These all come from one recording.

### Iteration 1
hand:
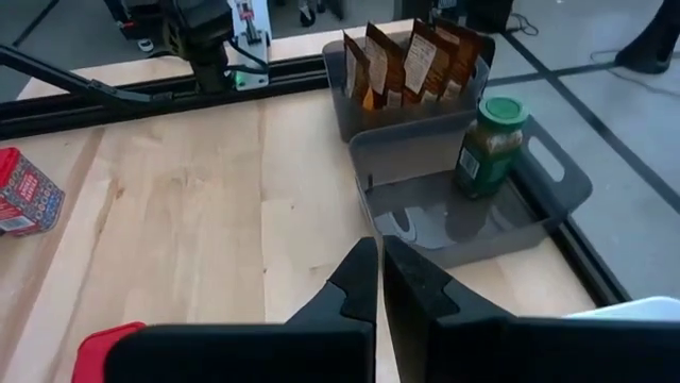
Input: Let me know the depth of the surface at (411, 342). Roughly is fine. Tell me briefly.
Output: Approximately 68 mm.
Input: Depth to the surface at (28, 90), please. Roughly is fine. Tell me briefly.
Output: Maybe 602 mm.
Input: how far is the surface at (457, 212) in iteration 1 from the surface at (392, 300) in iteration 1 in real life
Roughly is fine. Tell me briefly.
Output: They're about 325 mm apart.
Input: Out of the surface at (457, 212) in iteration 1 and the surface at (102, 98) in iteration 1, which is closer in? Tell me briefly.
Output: Should be the surface at (457, 212) in iteration 1.

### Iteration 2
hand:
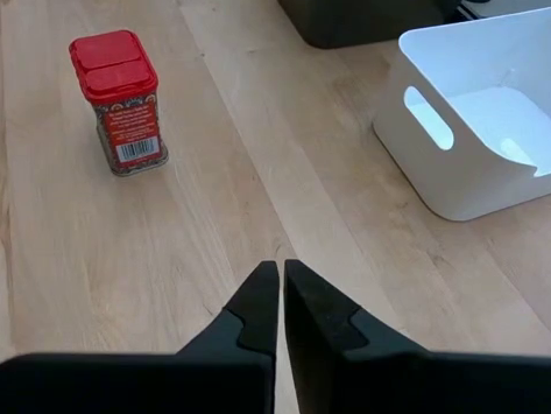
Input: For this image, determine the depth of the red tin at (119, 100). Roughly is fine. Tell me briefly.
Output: 232 mm or so.
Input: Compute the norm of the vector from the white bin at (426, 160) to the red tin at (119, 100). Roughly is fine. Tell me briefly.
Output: Estimated: 225 mm.
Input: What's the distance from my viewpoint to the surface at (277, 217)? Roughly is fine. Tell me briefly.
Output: Roughly 289 mm.

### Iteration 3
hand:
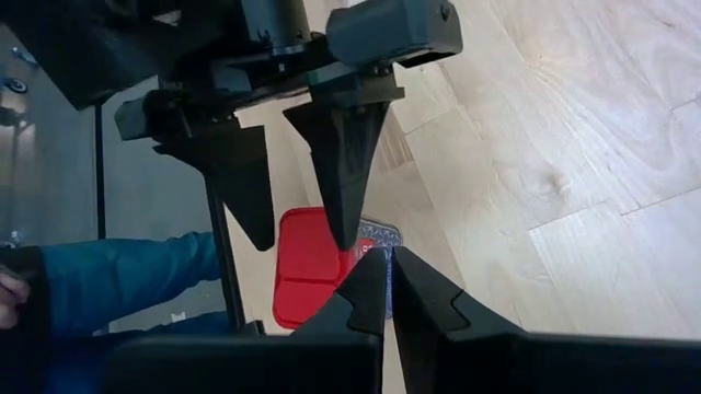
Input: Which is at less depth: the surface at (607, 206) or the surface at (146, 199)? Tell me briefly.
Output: That would be the surface at (607, 206).

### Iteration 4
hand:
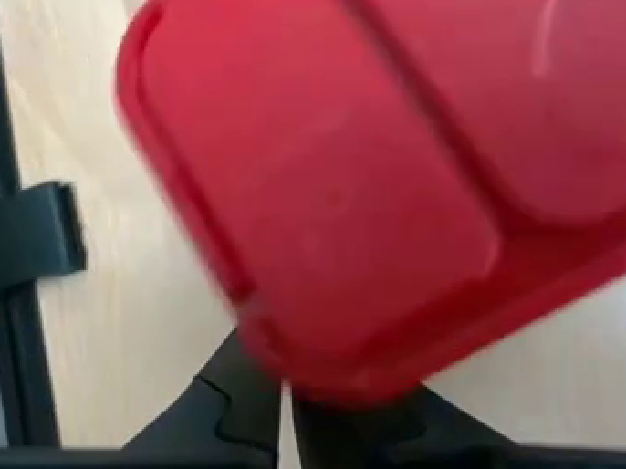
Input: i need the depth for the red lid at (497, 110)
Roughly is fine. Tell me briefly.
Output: Looks like 49 mm.
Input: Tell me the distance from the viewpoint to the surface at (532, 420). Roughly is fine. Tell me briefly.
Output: Approximately 126 mm.
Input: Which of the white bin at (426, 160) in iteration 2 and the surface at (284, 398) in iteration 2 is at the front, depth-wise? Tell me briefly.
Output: Going with the surface at (284, 398) in iteration 2.
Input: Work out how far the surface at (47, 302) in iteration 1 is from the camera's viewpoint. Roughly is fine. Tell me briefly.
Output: Estimated at 348 mm.
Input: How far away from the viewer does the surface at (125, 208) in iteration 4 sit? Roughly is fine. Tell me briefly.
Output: 152 mm, roughly.
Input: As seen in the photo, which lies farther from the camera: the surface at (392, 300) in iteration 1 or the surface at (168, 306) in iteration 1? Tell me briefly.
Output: The surface at (168, 306) in iteration 1 is more distant.
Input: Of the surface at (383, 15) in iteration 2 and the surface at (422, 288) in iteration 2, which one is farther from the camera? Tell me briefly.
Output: Probably the surface at (383, 15) in iteration 2.
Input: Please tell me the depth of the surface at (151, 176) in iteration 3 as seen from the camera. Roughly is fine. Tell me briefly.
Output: I'd say 1770 mm.
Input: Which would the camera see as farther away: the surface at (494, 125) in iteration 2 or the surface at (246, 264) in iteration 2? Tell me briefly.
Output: Probably the surface at (494, 125) in iteration 2.
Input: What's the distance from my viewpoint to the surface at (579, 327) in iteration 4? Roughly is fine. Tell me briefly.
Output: I'd estimate 124 mm.
